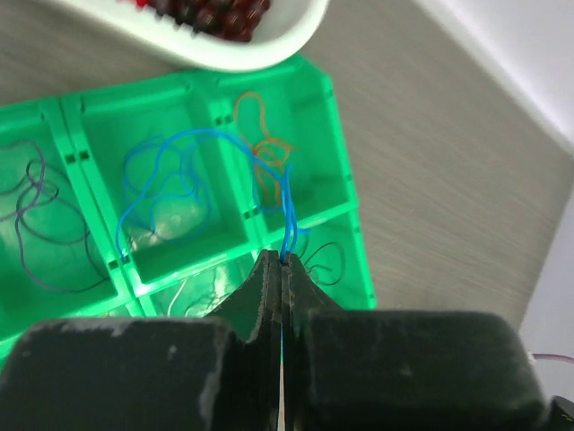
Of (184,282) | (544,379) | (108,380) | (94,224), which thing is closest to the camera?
(108,380)

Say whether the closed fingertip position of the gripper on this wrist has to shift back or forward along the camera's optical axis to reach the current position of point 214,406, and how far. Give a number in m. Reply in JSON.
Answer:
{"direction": "back", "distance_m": 0.116}

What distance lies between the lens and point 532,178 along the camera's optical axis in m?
0.681

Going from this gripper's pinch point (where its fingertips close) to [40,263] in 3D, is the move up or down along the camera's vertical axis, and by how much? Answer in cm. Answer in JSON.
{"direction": "down", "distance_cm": 2.5}

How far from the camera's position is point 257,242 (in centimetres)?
34.0

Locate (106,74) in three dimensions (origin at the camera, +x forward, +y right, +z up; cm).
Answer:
(33.6, -17.5, 13.7)

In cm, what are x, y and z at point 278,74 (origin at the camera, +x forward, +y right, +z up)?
(37.2, -1.0, 15.2)

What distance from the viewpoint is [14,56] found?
303 millimetres

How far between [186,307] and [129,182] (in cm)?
15.0

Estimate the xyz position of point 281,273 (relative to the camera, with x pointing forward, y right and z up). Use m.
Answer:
(0.116, -0.002, -0.018)

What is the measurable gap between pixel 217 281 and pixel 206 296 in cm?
2.1

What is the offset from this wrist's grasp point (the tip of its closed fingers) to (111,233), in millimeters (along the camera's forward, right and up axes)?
(134, -139, 5)

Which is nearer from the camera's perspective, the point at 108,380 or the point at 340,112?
the point at 108,380

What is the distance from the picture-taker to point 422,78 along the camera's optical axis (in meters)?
0.518

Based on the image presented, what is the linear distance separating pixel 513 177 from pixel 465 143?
0.155 metres

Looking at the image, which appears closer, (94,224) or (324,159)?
(94,224)

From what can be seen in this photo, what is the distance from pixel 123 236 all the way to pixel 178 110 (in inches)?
5.93

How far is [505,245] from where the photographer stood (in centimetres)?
67.4

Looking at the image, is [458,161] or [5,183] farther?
[458,161]

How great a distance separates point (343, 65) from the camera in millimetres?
453

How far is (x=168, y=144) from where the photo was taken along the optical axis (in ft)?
1.205

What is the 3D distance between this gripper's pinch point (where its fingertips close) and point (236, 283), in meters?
0.281

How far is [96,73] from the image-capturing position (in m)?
0.332

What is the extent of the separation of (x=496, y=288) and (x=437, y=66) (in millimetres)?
436

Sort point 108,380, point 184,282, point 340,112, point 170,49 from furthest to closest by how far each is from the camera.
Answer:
point 340,112
point 184,282
point 170,49
point 108,380

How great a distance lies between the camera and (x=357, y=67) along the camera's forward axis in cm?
46.4

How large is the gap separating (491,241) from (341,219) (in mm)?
400
